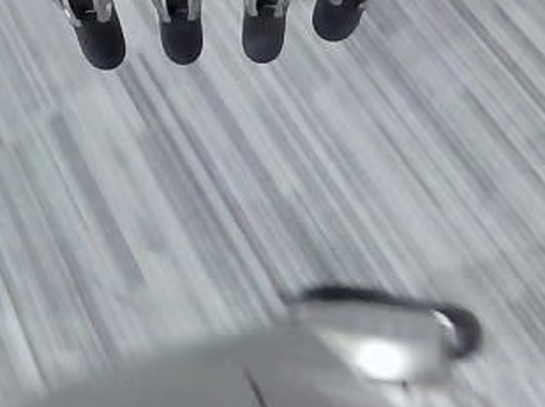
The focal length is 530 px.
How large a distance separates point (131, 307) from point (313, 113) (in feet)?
1.039

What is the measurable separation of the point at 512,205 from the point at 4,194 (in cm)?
61.3

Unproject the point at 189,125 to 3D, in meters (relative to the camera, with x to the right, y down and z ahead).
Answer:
(-0.104, -0.098, 0.660)

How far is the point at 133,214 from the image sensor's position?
0.646 metres

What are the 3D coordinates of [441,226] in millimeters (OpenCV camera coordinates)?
(184, 24, 621)

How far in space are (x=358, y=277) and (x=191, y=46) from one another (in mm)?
462

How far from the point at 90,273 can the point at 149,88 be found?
246 mm

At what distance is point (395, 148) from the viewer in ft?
2.091

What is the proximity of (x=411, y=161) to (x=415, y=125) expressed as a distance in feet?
0.144

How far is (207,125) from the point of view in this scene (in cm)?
65.9

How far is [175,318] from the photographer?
2.015 feet

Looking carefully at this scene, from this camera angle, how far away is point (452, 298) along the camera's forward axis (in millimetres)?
596

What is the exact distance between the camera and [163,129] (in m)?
0.661

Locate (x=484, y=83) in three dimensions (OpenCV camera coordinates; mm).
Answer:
(245, -142, 651)

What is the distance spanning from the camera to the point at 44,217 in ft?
2.162

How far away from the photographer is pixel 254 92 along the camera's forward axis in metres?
0.658

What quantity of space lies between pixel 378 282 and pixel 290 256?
0.098 metres

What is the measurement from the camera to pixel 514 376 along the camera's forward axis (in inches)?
22.68
